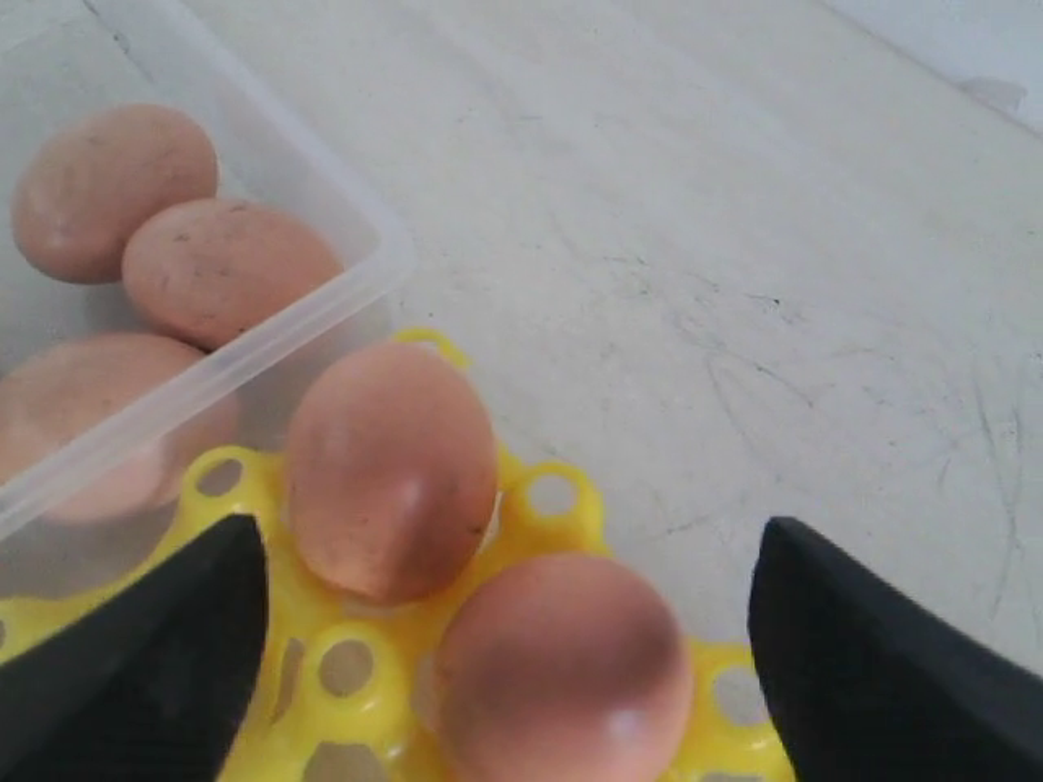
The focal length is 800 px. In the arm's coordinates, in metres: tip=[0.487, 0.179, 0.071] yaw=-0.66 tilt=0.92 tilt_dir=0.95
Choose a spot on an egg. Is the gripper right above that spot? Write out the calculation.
Egg: at (563, 668)
Spot straight below the gripper: (517, 588)
Gap right in the picture ≈ 0.007 m
Gap up in the picture ≈ -0.012 m
Picture right, in the arm's axes = (cos(yaw), sin(yaw)) = (cos(-0.66), sin(-0.66)) = (0.790, -0.613)
Picture up, in the arm's axes = (-sin(yaw), cos(yaw)) = (0.613, 0.790)
Move = gap right × picture right + gap up × picture up = 0.007 × (0.790, -0.613) + (-0.012) × (0.613, 0.790) = (-0.002, -0.014) m
Goal = tip + move = (0.487, 0.179) + (-0.002, -0.014) = (0.485, 0.165) m
Distance to move = √((-0.002)² + (-0.014)²) = 0.014 m
Lined up (within 0.02 m)? 0.014 < 0.02, so yes
